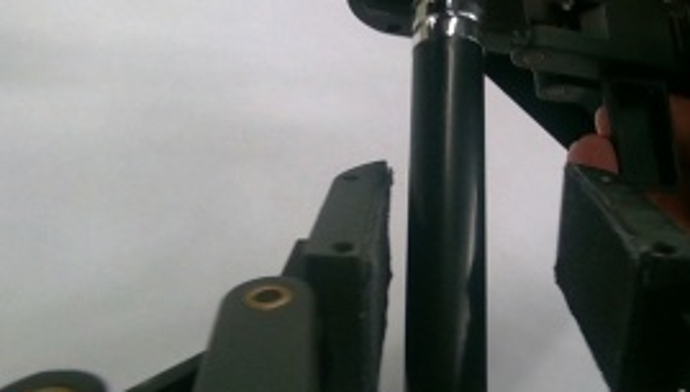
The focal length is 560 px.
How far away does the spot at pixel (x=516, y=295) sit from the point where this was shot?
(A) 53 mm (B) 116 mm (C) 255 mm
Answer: C
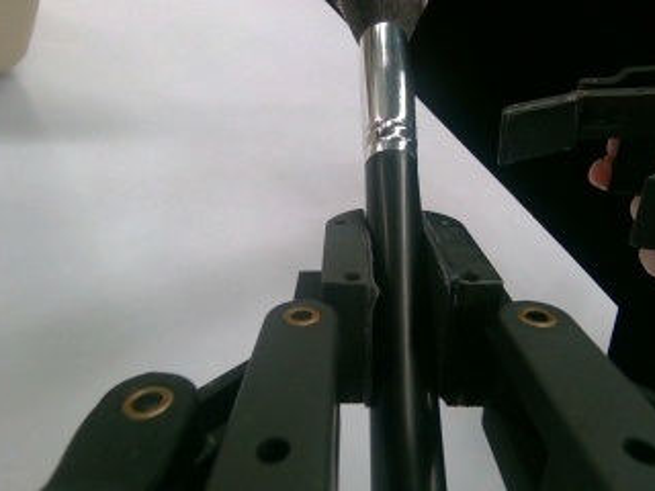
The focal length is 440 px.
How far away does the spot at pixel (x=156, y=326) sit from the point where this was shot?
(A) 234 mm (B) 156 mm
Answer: B
